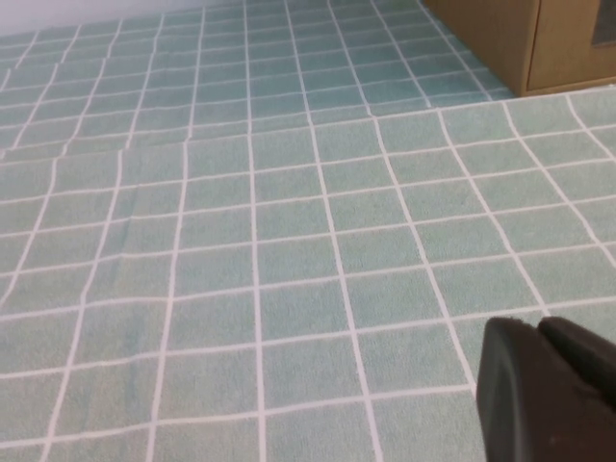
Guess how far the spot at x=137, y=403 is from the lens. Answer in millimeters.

270 millimeters.

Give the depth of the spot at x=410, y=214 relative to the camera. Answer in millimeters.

353 millimeters.

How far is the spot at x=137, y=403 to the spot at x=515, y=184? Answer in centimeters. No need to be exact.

26 centimeters.

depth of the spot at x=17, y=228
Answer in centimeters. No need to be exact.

38 centimeters.

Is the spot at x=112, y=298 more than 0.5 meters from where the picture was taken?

Nope.

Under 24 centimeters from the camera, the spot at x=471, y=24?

Nope.

